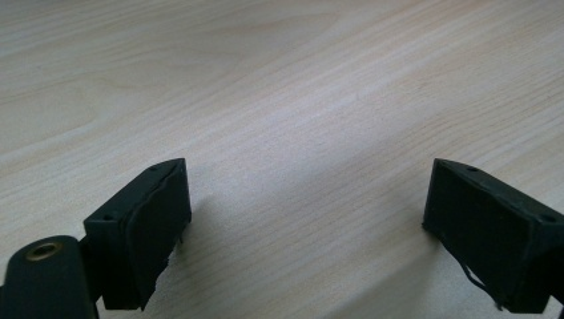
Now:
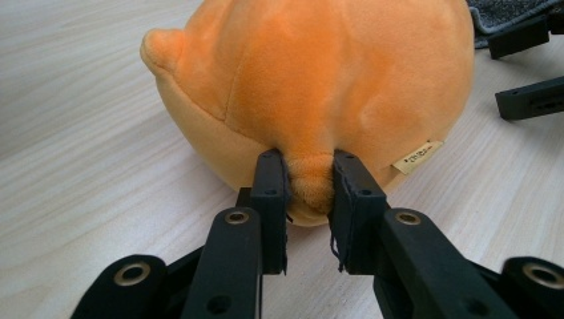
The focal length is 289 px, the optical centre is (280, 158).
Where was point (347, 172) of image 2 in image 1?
on the gripper
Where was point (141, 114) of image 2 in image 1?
out of view
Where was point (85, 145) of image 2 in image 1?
out of view
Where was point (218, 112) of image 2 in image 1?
out of view
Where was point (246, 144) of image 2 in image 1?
out of view
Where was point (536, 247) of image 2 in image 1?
out of view
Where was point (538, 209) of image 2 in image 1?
out of view
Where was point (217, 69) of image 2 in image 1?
out of view
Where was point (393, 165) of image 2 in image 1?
out of view
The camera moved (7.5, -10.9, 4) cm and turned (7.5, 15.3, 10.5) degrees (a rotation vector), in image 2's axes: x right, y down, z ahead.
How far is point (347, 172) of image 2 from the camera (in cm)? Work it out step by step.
In image 1: it moves with the camera, so can't triangulate
Depth ≈ 8.4 cm
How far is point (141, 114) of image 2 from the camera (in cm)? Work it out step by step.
In image 1: out of view, so can't triangulate
Depth ≈ 18.4 cm
